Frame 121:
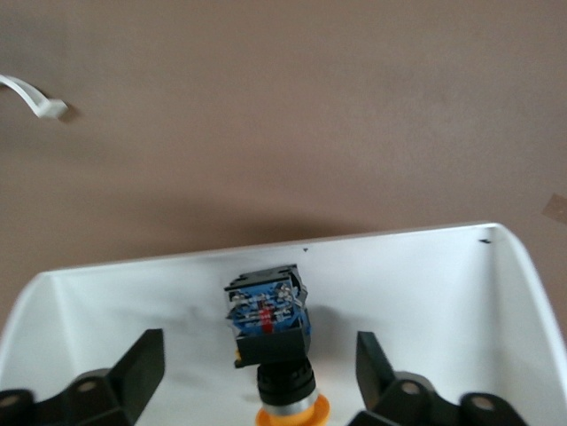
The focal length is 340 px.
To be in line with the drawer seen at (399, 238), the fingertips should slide 3 in right.
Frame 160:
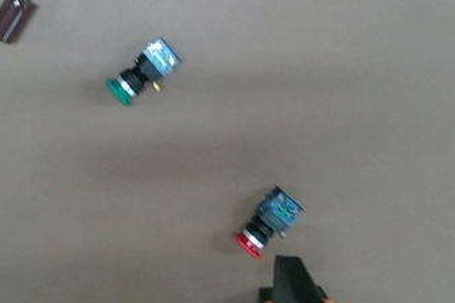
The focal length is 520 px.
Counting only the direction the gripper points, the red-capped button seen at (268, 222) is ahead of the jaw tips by 16 in.
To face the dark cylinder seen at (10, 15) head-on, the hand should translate 6 in left and 3 in up.
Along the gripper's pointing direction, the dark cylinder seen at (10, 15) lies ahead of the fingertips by 16 in.
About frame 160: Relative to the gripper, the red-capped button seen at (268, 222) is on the right.
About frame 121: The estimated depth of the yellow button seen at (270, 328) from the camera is 7 in.
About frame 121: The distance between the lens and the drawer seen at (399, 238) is 7 in.
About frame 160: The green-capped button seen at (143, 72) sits 16 in from the gripper's fingertips.
